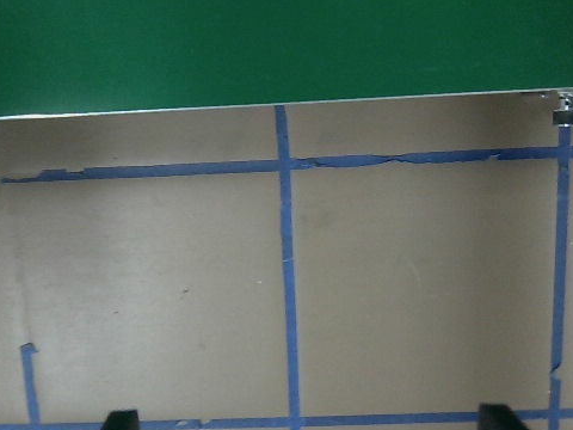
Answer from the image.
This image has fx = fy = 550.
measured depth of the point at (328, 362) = 20.0 in.
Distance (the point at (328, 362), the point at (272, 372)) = 2.1 in.
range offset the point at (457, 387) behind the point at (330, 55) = 4.7 in.
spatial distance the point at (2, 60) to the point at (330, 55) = 9.2 in.
